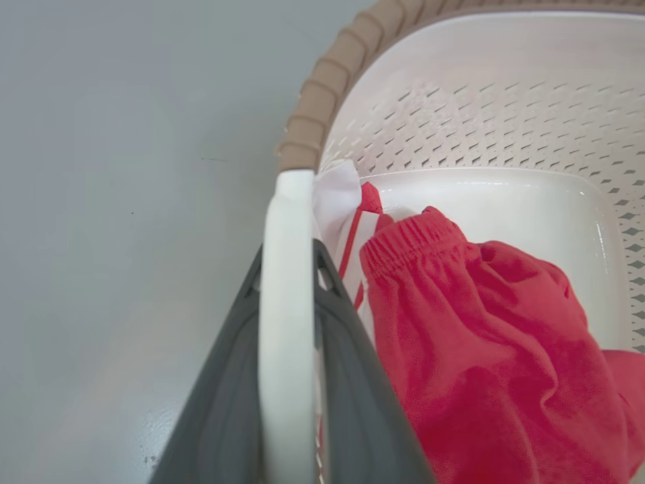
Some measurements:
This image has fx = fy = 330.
How far into the scene is point [164, 76], counting from the camera? No need to be exact. Tell me briefly.
21 cm or so.
does the camera sit more than 40 cm from point [184, 229]
True or false?
false
From this vantage point, how far off is point [31, 321]? No need to be exact. Tell me briefly.
Depth: 19 cm.
So how far is point [31, 124] from point [111, 455]? No need to be exact. Tell me briefly.
My estimate is 22 cm.
